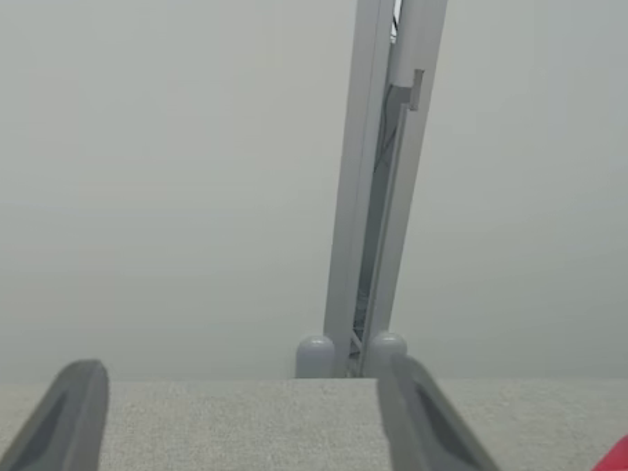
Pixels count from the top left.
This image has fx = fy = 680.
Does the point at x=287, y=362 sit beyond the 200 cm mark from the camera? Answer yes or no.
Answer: No.
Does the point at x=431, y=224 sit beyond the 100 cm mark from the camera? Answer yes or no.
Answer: No.
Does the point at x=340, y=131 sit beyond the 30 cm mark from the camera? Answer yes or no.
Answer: Yes.
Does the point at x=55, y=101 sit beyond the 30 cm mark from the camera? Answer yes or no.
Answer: Yes.
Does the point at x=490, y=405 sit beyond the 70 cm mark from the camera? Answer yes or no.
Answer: No.
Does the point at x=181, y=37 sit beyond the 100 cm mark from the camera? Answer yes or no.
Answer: No.
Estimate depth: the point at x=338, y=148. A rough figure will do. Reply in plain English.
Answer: 60 cm, roughly.
